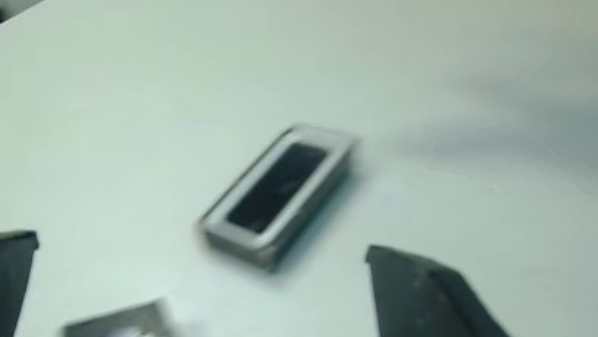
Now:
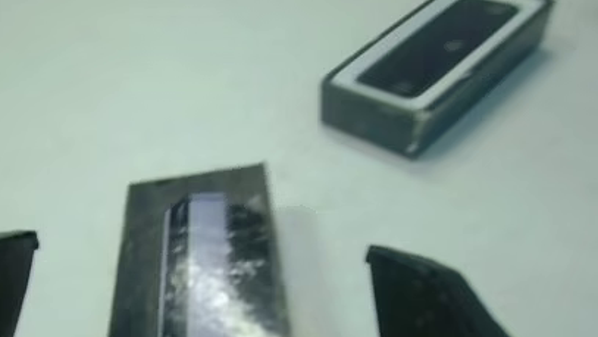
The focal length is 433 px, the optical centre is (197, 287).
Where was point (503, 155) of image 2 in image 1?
[330, 268]
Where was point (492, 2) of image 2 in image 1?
[313, 147]
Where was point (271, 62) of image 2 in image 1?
[163, 195]
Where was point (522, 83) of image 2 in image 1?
[342, 204]
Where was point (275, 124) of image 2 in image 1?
[170, 252]
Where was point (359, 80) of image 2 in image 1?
[224, 219]
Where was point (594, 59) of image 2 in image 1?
[393, 178]
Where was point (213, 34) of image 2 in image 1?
[116, 169]
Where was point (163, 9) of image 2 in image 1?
[73, 145]
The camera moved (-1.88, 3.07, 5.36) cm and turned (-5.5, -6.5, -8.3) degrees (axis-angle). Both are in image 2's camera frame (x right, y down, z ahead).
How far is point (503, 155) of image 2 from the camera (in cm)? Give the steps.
Same point in image 1: (330, 268)
Lens distortion: small
With the camera's turn undone = (330, 268) rotated by (5.5, 6.5, 8.3) degrees = (391, 249)
Disparity in x = 391 - 503 = -112 px
Pixels from centre = 391 - 197 = 194 px
Depth = (focal length * move right - pixels from centre * move ahead) / disparity = (433 * (-1.88) - 194 * 5.36) / (-112) = (-814.04 - 1039.84) / (-112) = -1853.88 / (-112) = 16.6 cm
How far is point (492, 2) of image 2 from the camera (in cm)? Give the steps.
Same point in image 1: (313, 147)
Lens distortion: small
With the camera's turn undone = (313, 147) rotated by (5.5, 6.5, 8.3) degrees = (397, 116)
Disparity in y = 116 - 2 = 114 px
Pixels from centre = 116 - 287 = -171 px
Depth = (focal length * move down - pixels from centre * move ahead) / disparity = (433 * 3.07 - (-171) * 5.36) / 114 = (1329.31 - (-916.56)) / 114 = 2245.87 / 114 = 19.7 cm
